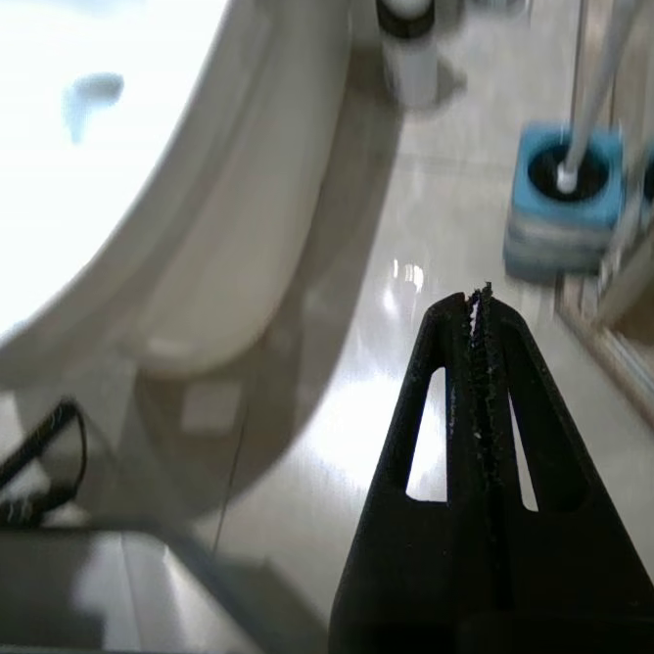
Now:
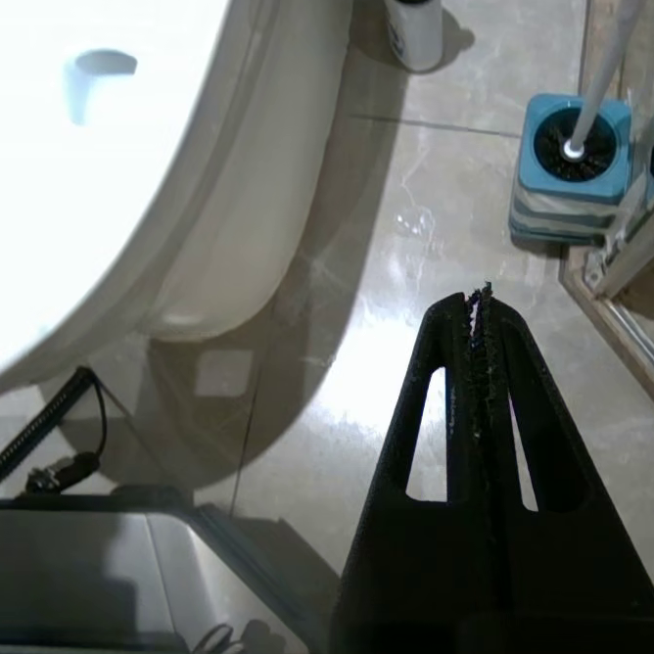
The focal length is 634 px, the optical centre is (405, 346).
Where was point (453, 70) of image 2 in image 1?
[448, 113]
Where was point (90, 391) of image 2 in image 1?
[72, 423]
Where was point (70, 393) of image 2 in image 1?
[52, 426]
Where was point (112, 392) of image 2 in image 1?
[94, 424]
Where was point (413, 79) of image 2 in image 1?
[409, 120]
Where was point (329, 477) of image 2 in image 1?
[318, 512]
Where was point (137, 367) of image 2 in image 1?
[122, 401]
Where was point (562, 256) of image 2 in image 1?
[557, 285]
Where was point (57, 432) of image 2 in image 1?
[34, 464]
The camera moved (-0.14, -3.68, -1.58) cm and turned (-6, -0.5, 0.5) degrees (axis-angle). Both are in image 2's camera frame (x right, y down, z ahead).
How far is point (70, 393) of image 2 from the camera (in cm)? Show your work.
Match in image 1: (52, 426)
Lens distortion: small
With the camera's turn undone = (52, 426) rotated by (6, 0.5, -0.5) degrees = (62, 362)
Disparity in y = 362 - 393 = -31 px
Pixels from centre = 362 - 346 = 16 px
Depth = (focal length × move down - pixels from centre × move ahead) / disparity = (634 × (-3.68) - 16 × (-1.58)) / (-31) = (-2333.12 - (-25.28)) / (-31) = -2307.84 / (-31) = 74.4 cm
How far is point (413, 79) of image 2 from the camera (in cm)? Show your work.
Match in image 1: (409, 120)
Lens distortion: small
With the camera's turn undone = (409, 120) rotated by (6, 0.5, -0.5) degrees = (412, 42)
Disparity in y = 42 - 79 = -37 px
Pixels from centre = 42 - 346 = -304 px
Depth = (focal length × move down - pixels from centre × move ahead) / disparity = (634 × (-3.68) - (-304) × (-1.58)) / (-37) = (-2333.12 - 480.32) / (-37) = -2813.44 / (-37) = 76.0 cm
